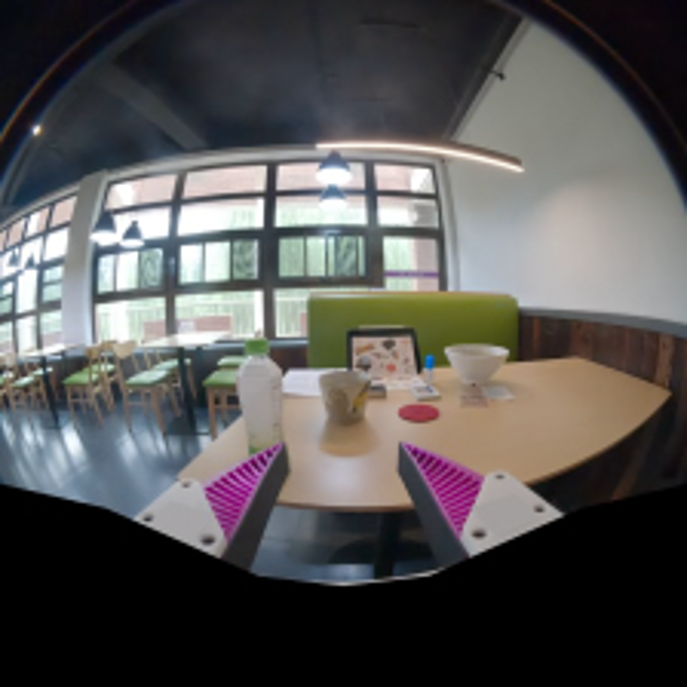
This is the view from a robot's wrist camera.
Q1. Which is nearest the camera out of the red coaster near (421, 409) and the spot at (329, 256)?
A1. The red coaster near (421, 409)

Q2. From where the camera sits, does the round wooden table near (538, 412) lie nearer than the spot at (329, 194)?
A2. Yep

Q3. Depth reading at the white bowl near (476, 366)?
A3. 0.65m

Q4. Say which is more distant from the camera: the framed sign near (381, 351) or the small cup near (341, 394).
A4. The framed sign

Q5. the camera and the spot at (249, 157) more than 1.2m apart?
A5. Yep

Q6. Please tell me the depth of the spot at (170, 360) as seen from the camera.
A6. 2.76m

